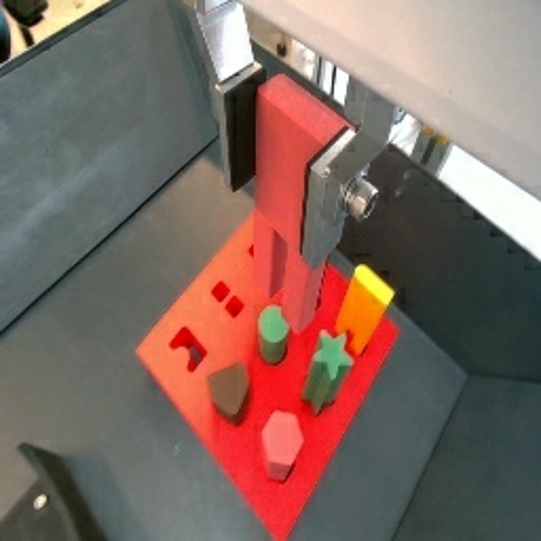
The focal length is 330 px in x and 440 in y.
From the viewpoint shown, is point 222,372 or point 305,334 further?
point 305,334

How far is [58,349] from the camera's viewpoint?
44.7 cm

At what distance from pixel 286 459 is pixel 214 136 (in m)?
0.46

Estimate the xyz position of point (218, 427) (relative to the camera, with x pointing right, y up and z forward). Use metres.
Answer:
(-0.050, -0.130, 0.363)

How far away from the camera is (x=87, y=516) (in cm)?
36.2

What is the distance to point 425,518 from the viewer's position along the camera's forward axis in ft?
1.17

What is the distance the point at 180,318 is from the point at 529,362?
0.41 meters

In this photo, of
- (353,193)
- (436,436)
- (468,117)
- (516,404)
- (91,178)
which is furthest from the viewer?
(91,178)

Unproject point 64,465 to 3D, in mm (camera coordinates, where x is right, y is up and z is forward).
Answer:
(-237, -174, 387)

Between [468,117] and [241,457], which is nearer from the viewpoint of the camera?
[468,117]

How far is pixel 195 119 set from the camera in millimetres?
580

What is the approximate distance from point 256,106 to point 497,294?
0.36 metres

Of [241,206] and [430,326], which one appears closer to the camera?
[430,326]

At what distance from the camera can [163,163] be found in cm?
55.5

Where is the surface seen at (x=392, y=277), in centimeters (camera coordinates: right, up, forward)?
(18.1, -0.8, 46.6)

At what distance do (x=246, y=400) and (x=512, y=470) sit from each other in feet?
0.92

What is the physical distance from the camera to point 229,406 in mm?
323

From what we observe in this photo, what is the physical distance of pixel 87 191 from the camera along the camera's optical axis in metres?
0.50

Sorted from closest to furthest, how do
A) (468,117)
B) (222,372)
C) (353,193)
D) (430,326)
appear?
1. (468,117)
2. (353,193)
3. (222,372)
4. (430,326)

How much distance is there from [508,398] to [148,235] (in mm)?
514

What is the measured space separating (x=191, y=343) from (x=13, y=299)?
0.26m

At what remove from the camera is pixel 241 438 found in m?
0.36

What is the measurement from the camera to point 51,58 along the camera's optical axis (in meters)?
0.47
